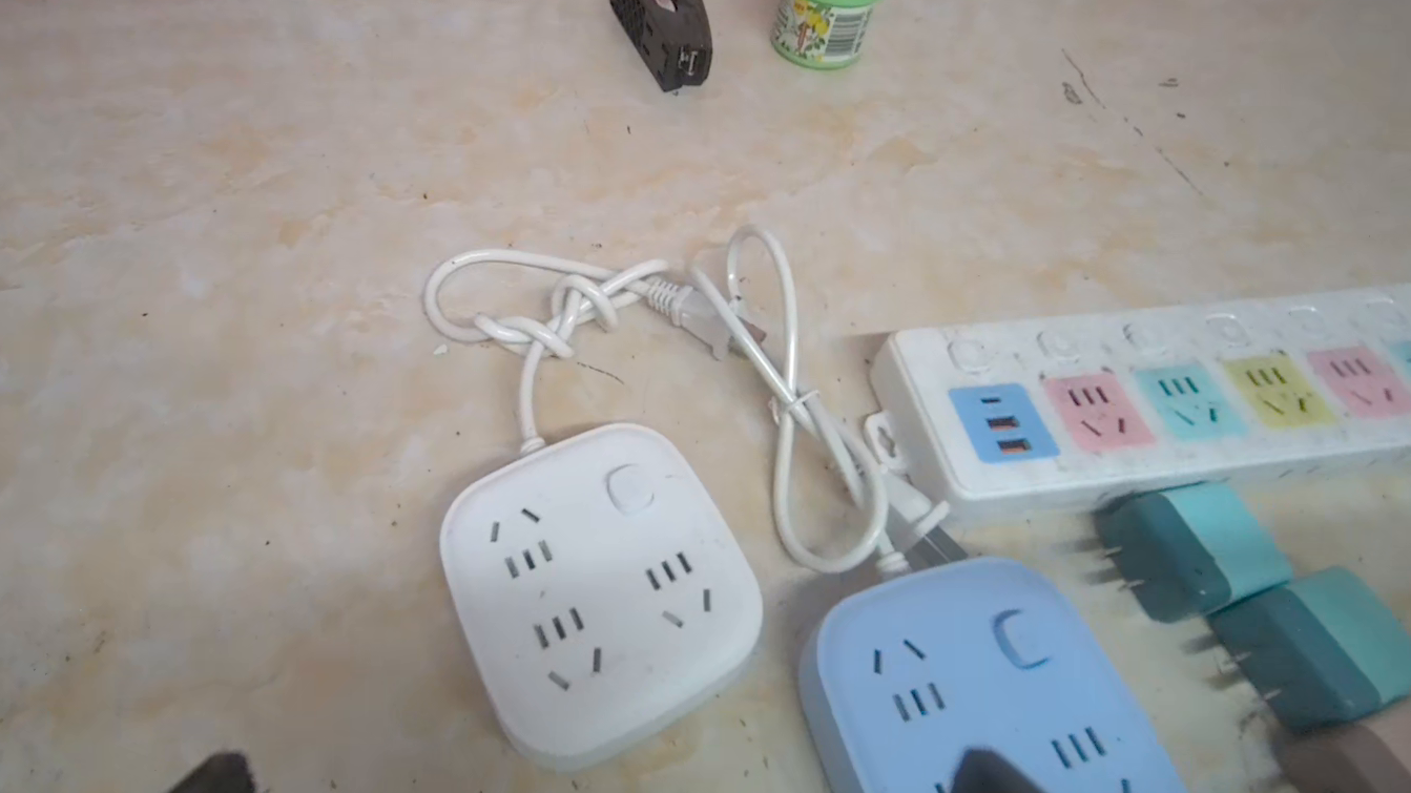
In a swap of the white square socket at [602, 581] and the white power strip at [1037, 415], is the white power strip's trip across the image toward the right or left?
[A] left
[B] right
[A]
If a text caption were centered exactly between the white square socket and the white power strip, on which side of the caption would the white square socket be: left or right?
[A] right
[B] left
[B]
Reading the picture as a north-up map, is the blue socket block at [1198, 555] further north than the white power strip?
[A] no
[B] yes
[A]
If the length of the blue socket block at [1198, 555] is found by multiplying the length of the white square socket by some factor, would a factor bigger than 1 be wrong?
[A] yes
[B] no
[A]
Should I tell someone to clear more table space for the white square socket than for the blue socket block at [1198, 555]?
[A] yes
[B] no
[A]
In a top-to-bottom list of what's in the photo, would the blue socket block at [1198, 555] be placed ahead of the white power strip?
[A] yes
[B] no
[B]
